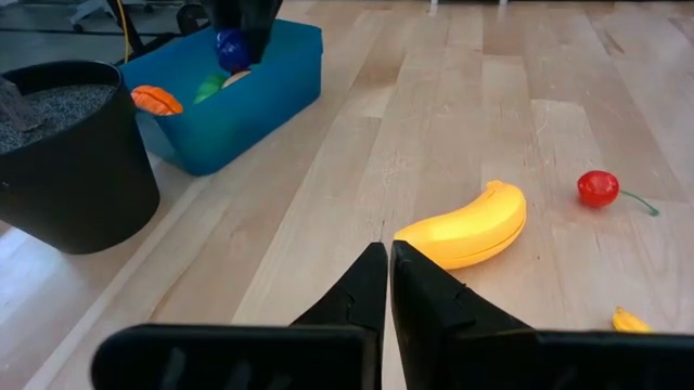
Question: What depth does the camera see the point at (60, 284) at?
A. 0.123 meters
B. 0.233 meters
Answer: B

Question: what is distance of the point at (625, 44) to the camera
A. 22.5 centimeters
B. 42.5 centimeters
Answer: B

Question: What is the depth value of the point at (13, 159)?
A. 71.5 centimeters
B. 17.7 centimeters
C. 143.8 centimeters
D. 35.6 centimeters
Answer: B

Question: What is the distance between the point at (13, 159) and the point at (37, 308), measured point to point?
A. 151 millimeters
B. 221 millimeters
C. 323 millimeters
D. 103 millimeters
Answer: D

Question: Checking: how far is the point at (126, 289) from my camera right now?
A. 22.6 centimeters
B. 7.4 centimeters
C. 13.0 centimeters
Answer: A

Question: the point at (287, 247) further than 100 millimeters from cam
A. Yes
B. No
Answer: A

